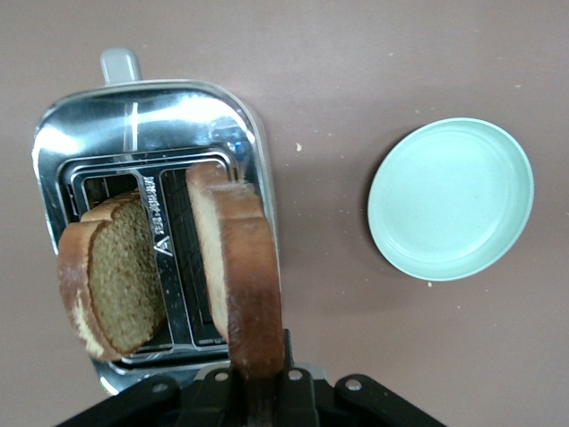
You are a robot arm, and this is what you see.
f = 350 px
- Quick sanity check: point (501, 216) more than 0.2 m out from the camera?
- Yes.
- Give me the depth of point (356, 324). Roughly is fine. Tell me briefly.
- 0.47 m, roughly.
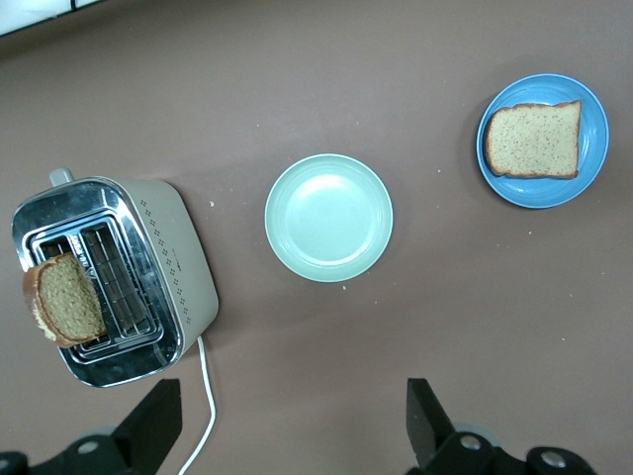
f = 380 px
- Quick sanity check: point (241, 101) more than 1 m out from the camera?
- No.
- Give me the depth of point (126, 61). Roughly is fine. Tell me briefly.
- 0.59 m, roughly.
